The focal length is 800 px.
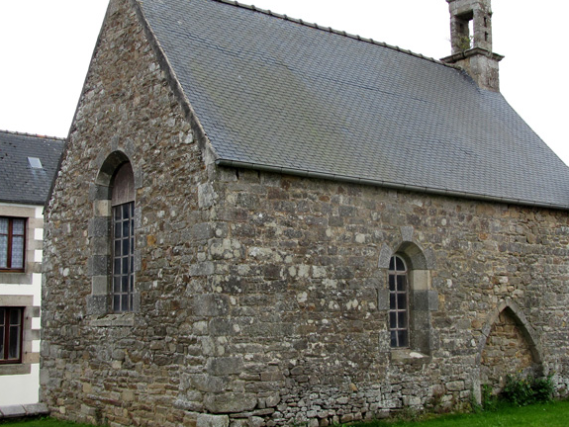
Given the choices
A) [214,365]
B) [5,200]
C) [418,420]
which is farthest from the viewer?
[5,200]

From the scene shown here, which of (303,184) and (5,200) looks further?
(5,200)

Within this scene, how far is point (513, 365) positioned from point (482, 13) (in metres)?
9.44

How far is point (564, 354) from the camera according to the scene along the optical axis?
587 inches

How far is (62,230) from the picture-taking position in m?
14.3

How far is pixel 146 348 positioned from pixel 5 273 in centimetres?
903

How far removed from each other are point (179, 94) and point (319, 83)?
3.49 meters

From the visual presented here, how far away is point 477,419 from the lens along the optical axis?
12.2m

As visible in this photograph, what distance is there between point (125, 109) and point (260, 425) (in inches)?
215

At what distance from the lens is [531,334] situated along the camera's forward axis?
47.0 ft

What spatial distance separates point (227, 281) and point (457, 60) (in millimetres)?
11089

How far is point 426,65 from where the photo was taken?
17962mm

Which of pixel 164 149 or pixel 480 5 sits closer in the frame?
pixel 164 149

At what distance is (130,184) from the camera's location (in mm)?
12971

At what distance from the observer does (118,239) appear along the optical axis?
43.3ft

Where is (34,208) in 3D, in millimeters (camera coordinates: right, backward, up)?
(-6124, -19847, 136)

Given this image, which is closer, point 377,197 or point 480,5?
point 377,197

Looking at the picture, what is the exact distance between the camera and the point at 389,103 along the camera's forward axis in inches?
596

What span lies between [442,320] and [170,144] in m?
5.15

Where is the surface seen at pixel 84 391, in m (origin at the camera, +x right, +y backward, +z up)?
(-3.22, -13.13, -2.88)

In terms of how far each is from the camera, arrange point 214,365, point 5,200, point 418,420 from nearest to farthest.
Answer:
1. point 214,365
2. point 418,420
3. point 5,200

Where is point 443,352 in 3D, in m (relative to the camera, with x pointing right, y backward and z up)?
(2.54, -12.81, -2.22)

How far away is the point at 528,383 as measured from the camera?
14276mm
